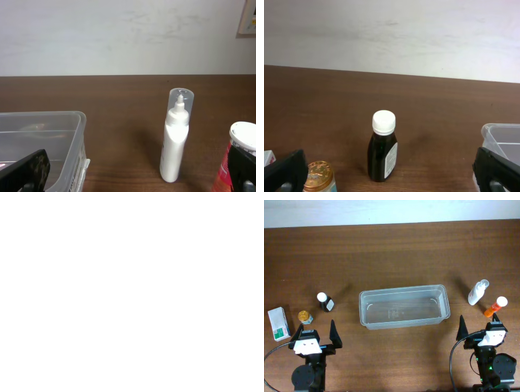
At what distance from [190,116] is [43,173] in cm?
37.0

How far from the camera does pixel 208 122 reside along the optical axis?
383 mm

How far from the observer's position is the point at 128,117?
0.409 metres

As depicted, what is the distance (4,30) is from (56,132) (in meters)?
0.484

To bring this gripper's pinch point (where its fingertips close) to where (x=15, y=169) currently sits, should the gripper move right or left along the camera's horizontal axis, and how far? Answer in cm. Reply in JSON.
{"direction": "left", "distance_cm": 4.7}

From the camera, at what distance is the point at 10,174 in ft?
0.217

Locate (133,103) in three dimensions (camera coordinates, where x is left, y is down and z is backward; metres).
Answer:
(-0.014, 0.019, -0.461)

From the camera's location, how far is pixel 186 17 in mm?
519

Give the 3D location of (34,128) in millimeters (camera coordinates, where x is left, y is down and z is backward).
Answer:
(142, 49, -265)

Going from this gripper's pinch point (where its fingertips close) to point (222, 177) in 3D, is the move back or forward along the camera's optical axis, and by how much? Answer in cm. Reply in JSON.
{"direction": "forward", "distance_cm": 9.4}

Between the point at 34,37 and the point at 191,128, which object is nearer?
the point at 191,128

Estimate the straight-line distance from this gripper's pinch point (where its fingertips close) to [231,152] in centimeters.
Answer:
5.2

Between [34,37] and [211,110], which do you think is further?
[34,37]

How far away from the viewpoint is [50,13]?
1.739 feet

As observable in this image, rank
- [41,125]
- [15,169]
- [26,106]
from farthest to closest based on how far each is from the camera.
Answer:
[26,106] > [41,125] > [15,169]

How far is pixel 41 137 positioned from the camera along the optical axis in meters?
0.275

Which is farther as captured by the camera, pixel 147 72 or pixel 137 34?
pixel 147 72

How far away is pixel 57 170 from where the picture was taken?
0.282 metres

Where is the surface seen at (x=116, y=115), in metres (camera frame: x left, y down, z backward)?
(0.027, 0.047, -0.413)

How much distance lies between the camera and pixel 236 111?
16.32 inches

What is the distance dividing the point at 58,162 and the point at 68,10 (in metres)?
0.441

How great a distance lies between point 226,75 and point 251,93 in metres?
0.133

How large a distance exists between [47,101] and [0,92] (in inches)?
7.09

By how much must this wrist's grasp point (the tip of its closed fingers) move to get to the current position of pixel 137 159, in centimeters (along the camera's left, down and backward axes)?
(-1.6, 7.5, -20.6)

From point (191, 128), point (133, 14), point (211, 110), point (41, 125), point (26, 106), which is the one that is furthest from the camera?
point (133, 14)

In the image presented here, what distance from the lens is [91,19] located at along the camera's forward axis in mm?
535

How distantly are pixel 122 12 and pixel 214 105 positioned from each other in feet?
1.232
